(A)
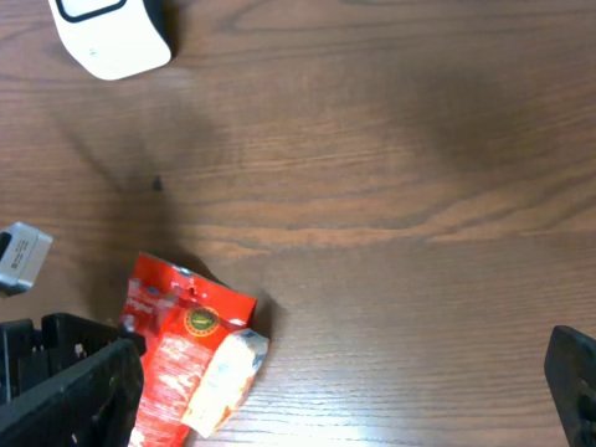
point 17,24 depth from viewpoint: 0.50m.
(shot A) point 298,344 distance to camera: 0.35m.
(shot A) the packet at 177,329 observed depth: 0.35m.
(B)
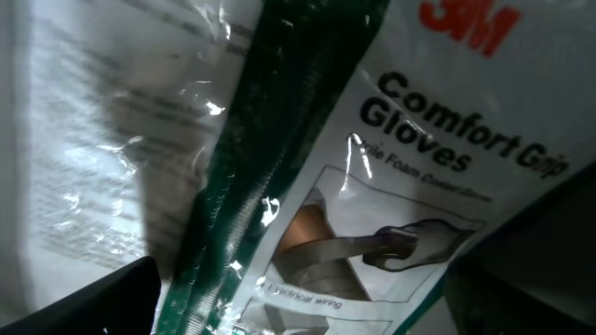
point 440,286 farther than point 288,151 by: 0.03m.
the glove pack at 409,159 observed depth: 0.08m.
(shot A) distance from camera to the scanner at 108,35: 0.39m.
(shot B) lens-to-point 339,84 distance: 0.07m.
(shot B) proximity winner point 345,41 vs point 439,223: Point 345,41.
